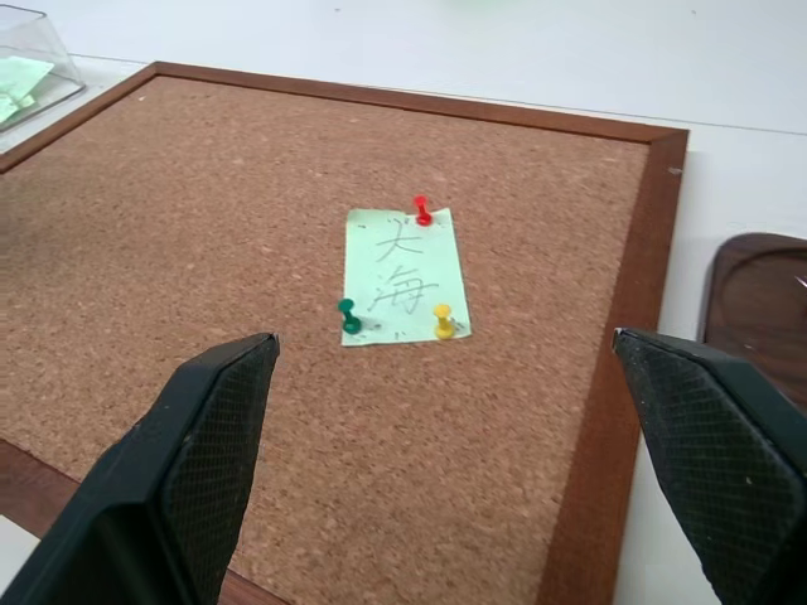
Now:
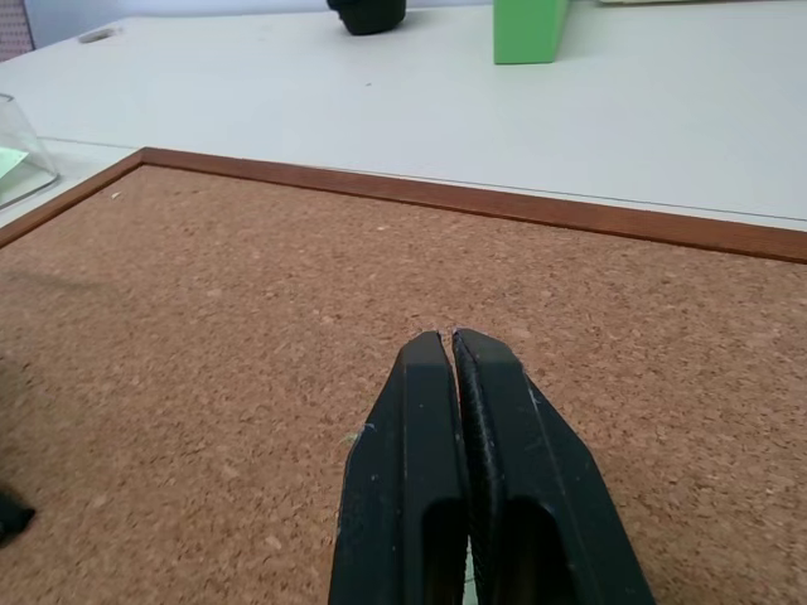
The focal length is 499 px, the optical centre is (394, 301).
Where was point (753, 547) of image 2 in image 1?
[540, 264]
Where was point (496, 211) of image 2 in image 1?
[432, 109]
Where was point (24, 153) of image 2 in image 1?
[50, 64]
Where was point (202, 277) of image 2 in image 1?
[227, 152]
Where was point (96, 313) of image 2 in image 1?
[155, 175]
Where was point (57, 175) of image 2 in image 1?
[83, 85]
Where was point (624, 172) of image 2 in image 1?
[528, 85]
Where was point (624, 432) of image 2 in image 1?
[490, 223]
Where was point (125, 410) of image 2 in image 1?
[193, 225]
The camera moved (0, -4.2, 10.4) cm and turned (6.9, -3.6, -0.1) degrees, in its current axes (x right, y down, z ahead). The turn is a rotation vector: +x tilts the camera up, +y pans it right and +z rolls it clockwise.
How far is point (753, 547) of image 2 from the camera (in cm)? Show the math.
Match in image 1: (540, 264)
Lens distortion: small
Without the rotation = (540, 264) rotated by (-6.9, 3.6, 0.1) degrees = (574, 324)
Shift in y = 324 - 547 = -223 px
Pixels from centre = 324 - 301 = 23 px
Depth = (focal length * move down - pixels from centre * move ahead) / shift = (499 * (-4.2) - 23 * 10.4) / (-223) = (-2095.8 - 239.2) / (-223) = -2335 / (-223) = 10.5 cm
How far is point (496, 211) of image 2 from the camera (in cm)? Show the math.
Match in image 1: (432, 109)
Lens distortion: small
Without the rotation = (432, 109) rotated by (-6.9, 3.6, 0.1) degrees = (462, 174)
Shift in y = 174 - 211 = -37 px
Pixels from centre = 174 - 301 = -127 px
Depth = (focal length * move down - pixels from centre * move ahead) / shift = (499 * (-4.2) - (-127) * 10.4) / (-37) = (-2095.8 - (-1320.8)) / (-37) = -775 / (-37) = 20.9 cm
